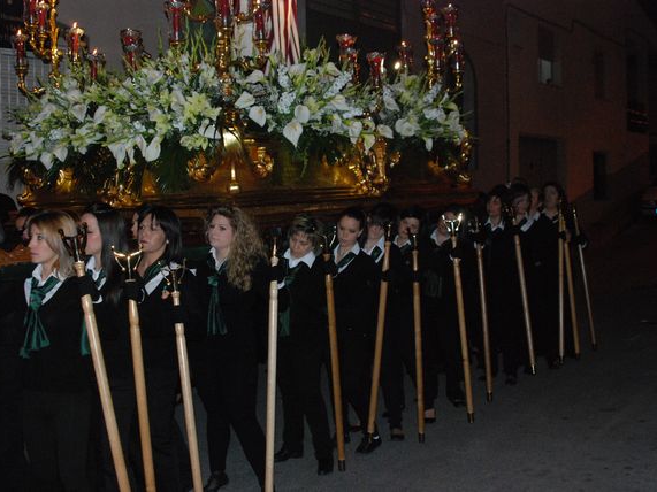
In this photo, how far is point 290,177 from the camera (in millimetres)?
6666

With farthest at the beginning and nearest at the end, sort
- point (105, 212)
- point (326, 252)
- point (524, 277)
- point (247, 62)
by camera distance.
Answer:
point (524, 277) > point (247, 62) > point (326, 252) > point (105, 212)

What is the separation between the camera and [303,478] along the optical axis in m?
5.42

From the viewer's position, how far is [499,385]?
7661 millimetres

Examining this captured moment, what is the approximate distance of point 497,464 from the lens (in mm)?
5574

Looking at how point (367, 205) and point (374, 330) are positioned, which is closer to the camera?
point (374, 330)

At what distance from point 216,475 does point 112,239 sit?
1.52 meters

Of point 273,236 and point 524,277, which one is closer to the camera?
point 273,236

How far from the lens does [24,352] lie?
4.11 m

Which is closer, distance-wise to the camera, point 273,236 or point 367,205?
point 273,236

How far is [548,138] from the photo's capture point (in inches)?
833

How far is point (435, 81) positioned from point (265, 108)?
253 centimetres

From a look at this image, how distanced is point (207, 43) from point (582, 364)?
172 inches

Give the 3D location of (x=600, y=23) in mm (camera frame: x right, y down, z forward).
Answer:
(7048, -5779, 24147)

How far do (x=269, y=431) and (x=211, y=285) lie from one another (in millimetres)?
868

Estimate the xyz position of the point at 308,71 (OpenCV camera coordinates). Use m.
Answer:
(-0.14, -1.22, 6.51)

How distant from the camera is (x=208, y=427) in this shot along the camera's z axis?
508cm

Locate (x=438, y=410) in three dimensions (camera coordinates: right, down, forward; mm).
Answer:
(820, 1225, 6912)

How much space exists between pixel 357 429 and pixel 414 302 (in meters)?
1.10

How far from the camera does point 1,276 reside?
4254 mm

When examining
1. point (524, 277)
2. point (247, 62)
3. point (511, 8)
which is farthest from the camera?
point (511, 8)

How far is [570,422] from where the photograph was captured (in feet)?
21.2

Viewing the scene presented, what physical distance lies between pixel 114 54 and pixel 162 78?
4.60 metres
